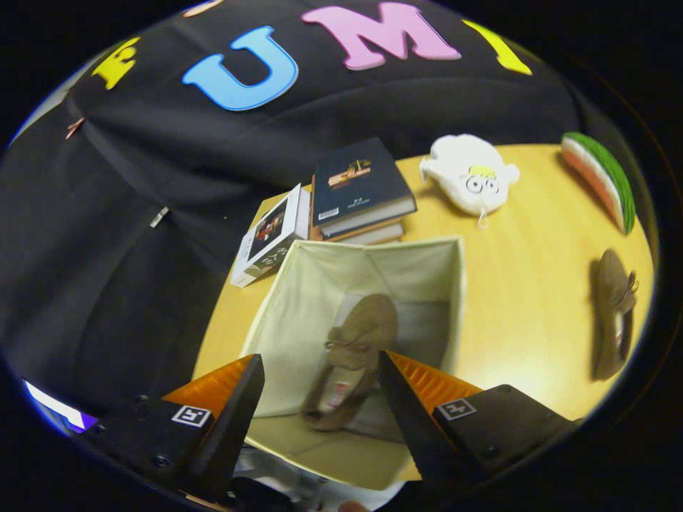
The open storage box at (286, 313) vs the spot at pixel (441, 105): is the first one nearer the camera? yes
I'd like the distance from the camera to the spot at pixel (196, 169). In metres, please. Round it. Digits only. 0.68
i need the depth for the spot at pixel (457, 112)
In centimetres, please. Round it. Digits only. 49
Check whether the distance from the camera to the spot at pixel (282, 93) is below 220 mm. no
